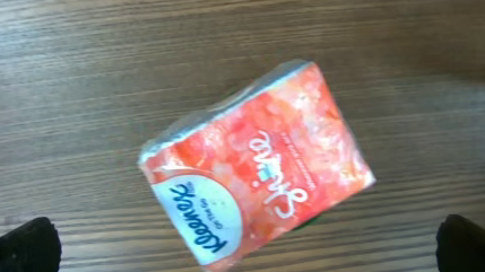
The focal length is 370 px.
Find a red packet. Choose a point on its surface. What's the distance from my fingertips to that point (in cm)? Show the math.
Where the fingertips would meet: pixel (246, 237), depth ≈ 9.5 cm
Red packet: pixel (253, 164), depth ≈ 12.7 cm
Ahead = object depth − fingertip depth = 12.7 − 9.5 = 3.2 cm
Right of the fingertips ≈ 0.2 cm
Down from the fingertips ≈ -1.4 cm
Straight-line distance = √(ahead² + right² + down²) = √(3.2² + 0.2² + (-1.4)²) = 3.5 cm
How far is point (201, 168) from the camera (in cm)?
12.5
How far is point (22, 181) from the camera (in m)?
0.234
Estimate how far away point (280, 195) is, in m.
0.130
